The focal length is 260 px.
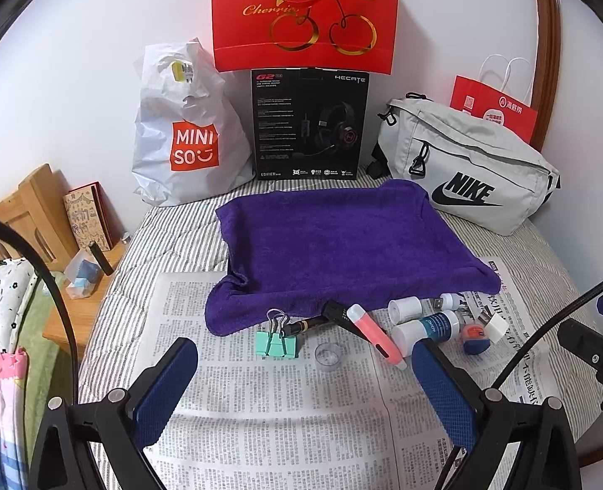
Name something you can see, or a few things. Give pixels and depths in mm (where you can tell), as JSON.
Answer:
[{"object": "green binder clip", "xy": [277, 344], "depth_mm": 247}, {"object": "purple towel", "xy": [339, 244], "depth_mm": 371}, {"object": "clear cap", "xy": [327, 356]}]

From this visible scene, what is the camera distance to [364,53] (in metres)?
0.34

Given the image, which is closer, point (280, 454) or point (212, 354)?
point (280, 454)

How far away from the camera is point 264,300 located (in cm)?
26.2

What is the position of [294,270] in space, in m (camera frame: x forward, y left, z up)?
(0.334, 0.009, -0.033)

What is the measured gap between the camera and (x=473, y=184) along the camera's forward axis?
0.39 metres

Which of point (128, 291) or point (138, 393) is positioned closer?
point (138, 393)

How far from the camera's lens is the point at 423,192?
0.42 metres

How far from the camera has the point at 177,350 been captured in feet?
0.29

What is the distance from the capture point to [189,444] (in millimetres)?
167

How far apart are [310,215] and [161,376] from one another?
367 mm

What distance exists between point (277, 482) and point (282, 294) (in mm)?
189

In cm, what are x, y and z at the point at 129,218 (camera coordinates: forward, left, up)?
(64.7, 51.8, 9.1)

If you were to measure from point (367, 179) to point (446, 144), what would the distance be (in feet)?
0.64

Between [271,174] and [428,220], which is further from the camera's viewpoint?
[271,174]

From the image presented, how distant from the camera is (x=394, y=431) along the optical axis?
0.18 metres

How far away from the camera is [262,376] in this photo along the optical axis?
231mm

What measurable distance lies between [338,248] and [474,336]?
0.720ft
